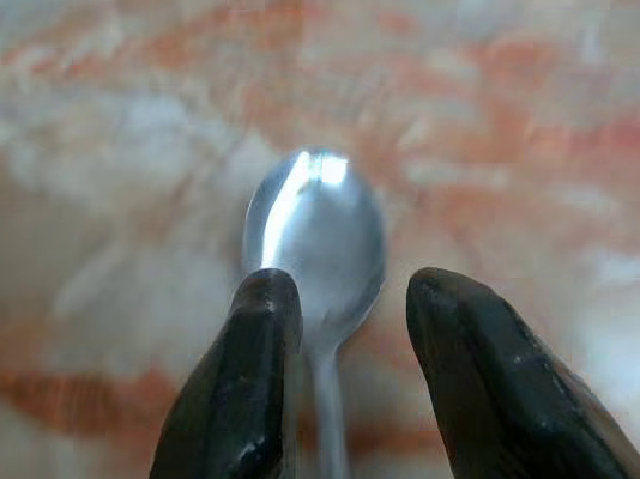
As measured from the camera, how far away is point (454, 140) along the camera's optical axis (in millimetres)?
164

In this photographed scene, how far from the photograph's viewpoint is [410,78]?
19.2 centimetres

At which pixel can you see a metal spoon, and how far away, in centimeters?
(320,242), 14.3 centimeters

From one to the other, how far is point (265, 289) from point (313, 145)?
0.08 metres

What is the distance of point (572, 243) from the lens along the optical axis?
13.4 centimetres

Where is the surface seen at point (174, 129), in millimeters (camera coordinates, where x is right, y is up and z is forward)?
(-53, 40, 176)

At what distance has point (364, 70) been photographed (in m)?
0.20

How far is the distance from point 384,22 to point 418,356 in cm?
17.3

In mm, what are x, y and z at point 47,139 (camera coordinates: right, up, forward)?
(-100, 37, 175)

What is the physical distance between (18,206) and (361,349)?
0.386ft

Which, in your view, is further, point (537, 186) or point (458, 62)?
point (458, 62)

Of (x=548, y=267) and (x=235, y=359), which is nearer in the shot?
(x=235, y=359)

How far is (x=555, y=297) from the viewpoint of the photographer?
0.12 m

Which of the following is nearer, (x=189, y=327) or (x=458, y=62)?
(x=189, y=327)

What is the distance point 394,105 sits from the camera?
7.07 inches

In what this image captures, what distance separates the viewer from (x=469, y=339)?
7.2cm

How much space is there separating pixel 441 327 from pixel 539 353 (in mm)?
19

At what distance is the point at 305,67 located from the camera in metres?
0.20
